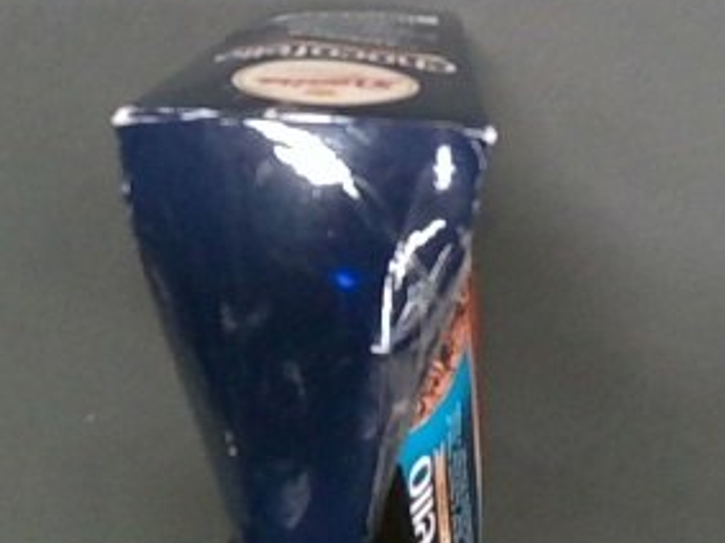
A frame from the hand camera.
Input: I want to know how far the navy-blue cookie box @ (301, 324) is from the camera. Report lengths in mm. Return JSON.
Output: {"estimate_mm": 108}
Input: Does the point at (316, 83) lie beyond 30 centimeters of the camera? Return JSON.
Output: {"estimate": false}
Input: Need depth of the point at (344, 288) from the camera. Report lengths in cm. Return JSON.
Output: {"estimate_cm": 11}
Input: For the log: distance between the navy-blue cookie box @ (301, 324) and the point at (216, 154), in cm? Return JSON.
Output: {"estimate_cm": 2}
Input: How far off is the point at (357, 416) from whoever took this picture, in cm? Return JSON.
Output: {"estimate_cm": 11}
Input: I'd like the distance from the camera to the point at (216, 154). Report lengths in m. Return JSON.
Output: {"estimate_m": 0.11}
